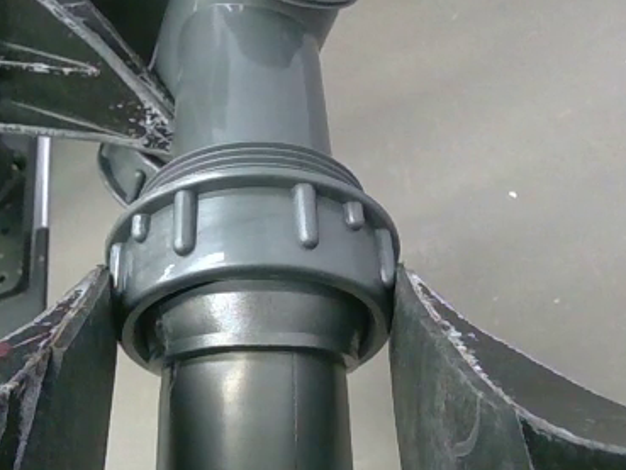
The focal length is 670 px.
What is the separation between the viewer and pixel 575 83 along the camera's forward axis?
14.89 inches

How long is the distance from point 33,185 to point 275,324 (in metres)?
0.39

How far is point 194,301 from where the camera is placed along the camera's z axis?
130 mm

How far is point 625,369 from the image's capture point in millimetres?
297

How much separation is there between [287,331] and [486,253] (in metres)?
0.23

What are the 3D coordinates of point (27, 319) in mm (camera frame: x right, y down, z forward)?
(-178, 53, 410)

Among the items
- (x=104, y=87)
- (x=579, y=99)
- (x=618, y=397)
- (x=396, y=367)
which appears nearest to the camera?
(x=396, y=367)

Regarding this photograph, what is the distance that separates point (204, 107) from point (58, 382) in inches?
3.44

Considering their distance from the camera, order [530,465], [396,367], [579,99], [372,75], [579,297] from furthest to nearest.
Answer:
1. [372,75]
2. [579,99]
3. [579,297]
4. [396,367]
5. [530,465]

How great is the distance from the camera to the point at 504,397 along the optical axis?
0.08 metres

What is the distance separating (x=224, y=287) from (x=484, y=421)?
0.197 feet

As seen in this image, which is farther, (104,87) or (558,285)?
(558,285)

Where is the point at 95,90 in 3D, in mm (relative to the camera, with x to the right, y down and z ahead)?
(-68, -45, 204)

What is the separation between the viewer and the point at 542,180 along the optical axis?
13.93 inches

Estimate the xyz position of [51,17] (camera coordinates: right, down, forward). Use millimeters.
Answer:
(-79, -66, 193)

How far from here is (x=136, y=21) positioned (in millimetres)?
251

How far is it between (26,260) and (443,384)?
387 mm

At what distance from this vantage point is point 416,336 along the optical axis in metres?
0.12

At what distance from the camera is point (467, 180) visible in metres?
0.37

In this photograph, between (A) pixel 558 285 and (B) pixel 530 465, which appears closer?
(B) pixel 530 465

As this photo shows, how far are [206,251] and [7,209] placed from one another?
1.246 ft

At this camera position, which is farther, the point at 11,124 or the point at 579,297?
the point at 579,297

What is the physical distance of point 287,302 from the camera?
13.0 centimetres
